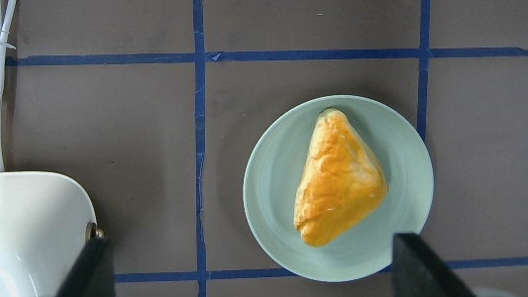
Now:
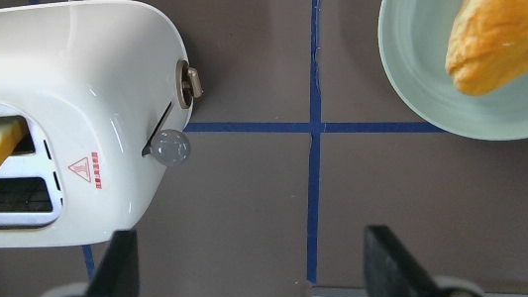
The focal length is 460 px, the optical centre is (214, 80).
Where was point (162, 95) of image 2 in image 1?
[73, 255]
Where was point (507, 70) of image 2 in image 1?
[335, 227]
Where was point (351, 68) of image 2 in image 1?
[227, 225]
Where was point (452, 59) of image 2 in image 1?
[297, 219]
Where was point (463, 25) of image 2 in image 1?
[301, 194]
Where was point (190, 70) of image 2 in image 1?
[98, 231]
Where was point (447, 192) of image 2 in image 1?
out of view
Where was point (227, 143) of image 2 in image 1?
[127, 292]
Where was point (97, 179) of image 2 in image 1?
out of view
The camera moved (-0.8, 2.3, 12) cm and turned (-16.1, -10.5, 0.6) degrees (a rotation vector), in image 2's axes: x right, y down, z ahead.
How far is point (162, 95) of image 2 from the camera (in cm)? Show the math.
Same point in image 1: (73, 255)
Lens distortion: small
With the camera's turn undone = (73, 255) rotated by (16.1, 10.5, -0.6) degrees = (168, 115)
Disparity in y = 115 - 95 = 20 px
Pixels from centre = 115 - 80 = 35 px
Depth = (focal length * move down - pixels from centre * move ahead) / disparity = (460 * 2.3 - 35 * 12) / 20 = (1058 - 420) / 20 = 638 / 20 = 31.9 cm
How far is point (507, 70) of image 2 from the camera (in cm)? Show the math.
Same point in image 1: (335, 227)
Lens distortion: small
With the camera's turn undone = (335, 227) rotated by (16.1, 10.5, -0.6) degrees = (424, 96)
Disparity in x = 424 - 507 = -83 px
Pixels from centre = 424 - 214 = 210 px
Depth = (focal length * move right - pixels from centre * move ahead) / disparity = (460 * (-0.8) - 210 * 12) / (-83) = (-368 - 2520) / (-83) = -2888 / (-83) = 34.8 cm
